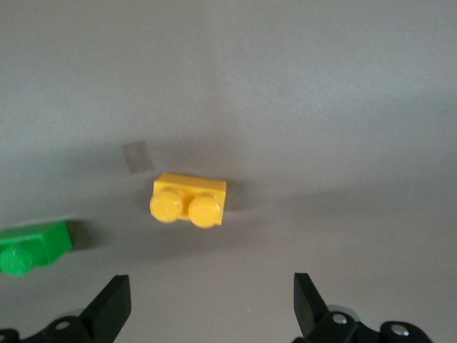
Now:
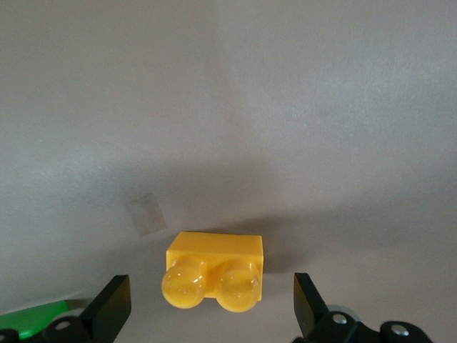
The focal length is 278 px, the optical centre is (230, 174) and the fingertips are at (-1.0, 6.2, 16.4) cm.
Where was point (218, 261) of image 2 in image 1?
[192, 193]
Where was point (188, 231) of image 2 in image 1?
[170, 172]
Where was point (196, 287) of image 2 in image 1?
[175, 207]
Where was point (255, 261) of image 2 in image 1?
[219, 194]
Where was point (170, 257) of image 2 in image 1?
[156, 186]
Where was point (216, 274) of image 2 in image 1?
[190, 201]
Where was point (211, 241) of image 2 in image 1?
[187, 180]
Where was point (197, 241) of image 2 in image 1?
[177, 178]
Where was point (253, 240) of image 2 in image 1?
[219, 182]
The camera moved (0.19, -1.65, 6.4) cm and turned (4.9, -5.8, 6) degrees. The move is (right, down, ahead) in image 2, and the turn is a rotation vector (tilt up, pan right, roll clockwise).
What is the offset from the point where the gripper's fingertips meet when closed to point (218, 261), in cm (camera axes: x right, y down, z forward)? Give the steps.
In image 1: (192, 193)
Lens distortion: small
With the camera's turn undone = (192, 193) rotated by (-4.9, 5.8, -6) degrees = (224, 219)
Shift in y = 219 − 261 = -42 px
Pixels from centre = 219 − 174 = 45 px
Depth = (focal length × move down − pixels from centre × move ahead) / shift = (278 × (-1.65) − 45 × 6.4) / (-42) = (-458.7 − 288) / (-42) = -746.7 / (-42) = 17.8 cm
Right of the camera = (x − centre x) × depth / focal length = (218 − 230) × 17.8 / 278 = -0.8 cm
Down from the camera = (y − centre y) × depth / focal length = (261 − 174) × 17.8 / 278 = 5.6 cm
From the fingertips = (right, down, depth) − fingertips = (-0.8, 5.6, 17.8) − (-1.0, 6.2, 16.4) = (0.2, -0.6, 1.4) cm
If I closed now, would that point be between the fingertips? maybe
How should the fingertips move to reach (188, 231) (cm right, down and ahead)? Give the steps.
In image 1: (170, 172)
Lens distortion: small
With the camera's turn undone = (170, 172) rotated by (-4.9, 5.8, -6) degrees = (200, 200)
Shift in y = 200 − 231 = -31 px
Pixels from centre = 200 − 174 = 26 px
Depth = (focal length × move down − pixels from centre × move ahead) / shift = (278 × (-1.65) − 26 × 6.4) / (-31) = (-458.7 − 166.4) / (-31) = -625.1 / (-31) = 20.2 cm
Right of the camera = (x − centre x) × depth / focal length = (188 − 230) × 20.2 / 278 = -3.1 cm
Down from the camera = (y − centre y) × depth / focal length = (231 − 174) × 20.2 / 278 = 4.1 cm
From the fingertips = (right, down, depth) − fingertips = (-3.1, 4.1, 20.2) − (-1.0, 6.2, 16.4) = (-2.1, -2.1, 3.8) cm
If I closed now, would that point be between the fingertips? no
